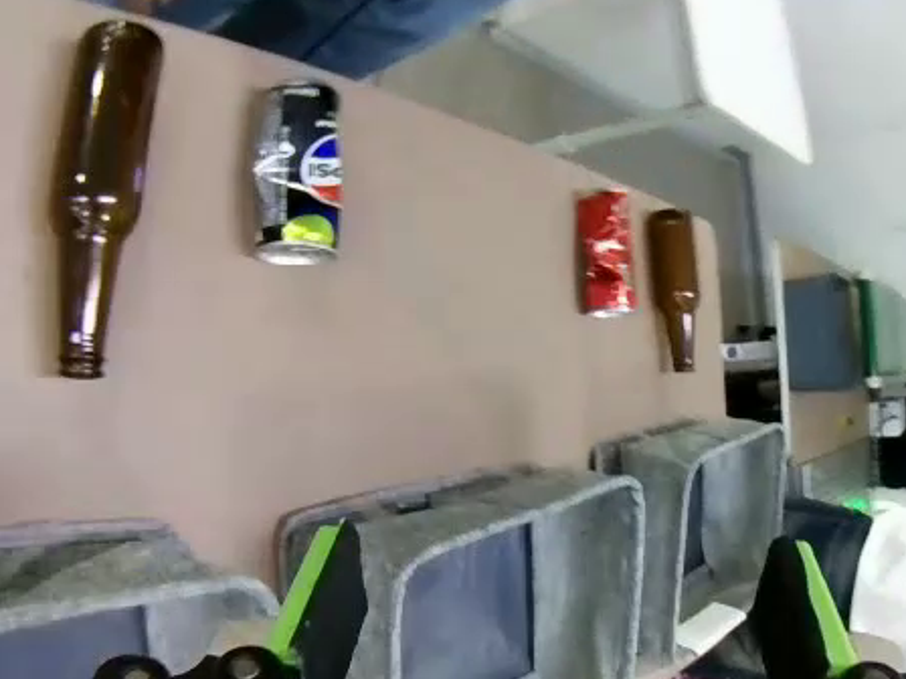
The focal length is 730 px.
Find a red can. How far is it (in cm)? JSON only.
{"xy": [603, 253], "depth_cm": 71.8}
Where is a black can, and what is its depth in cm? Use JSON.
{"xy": [294, 176], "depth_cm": 43.3}
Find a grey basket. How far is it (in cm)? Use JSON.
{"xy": [686, 451], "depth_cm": 71.4}
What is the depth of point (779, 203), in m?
3.427
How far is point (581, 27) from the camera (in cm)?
210.0
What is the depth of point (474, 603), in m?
0.583
